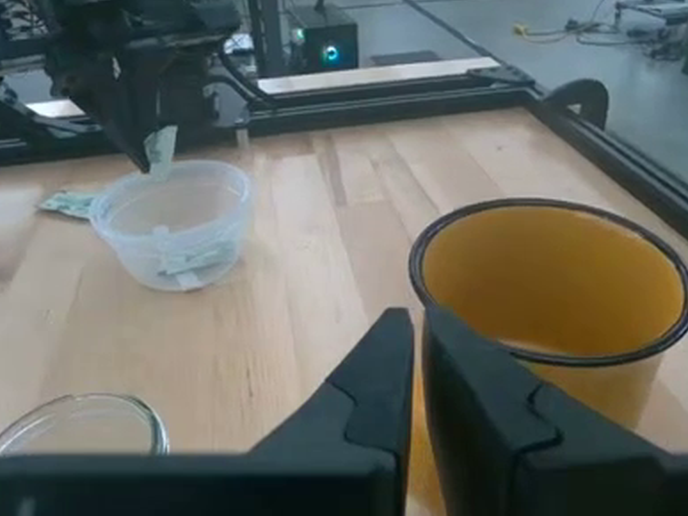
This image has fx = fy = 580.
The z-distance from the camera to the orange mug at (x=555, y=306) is 28.2 cm.
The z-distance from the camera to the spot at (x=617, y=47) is 355.4 cm.
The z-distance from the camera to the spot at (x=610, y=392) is 19.7 cm.
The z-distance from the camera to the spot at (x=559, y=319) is 28.3 cm.
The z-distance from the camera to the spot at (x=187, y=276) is 37.8 cm.
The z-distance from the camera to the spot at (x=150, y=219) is 41.8 cm.
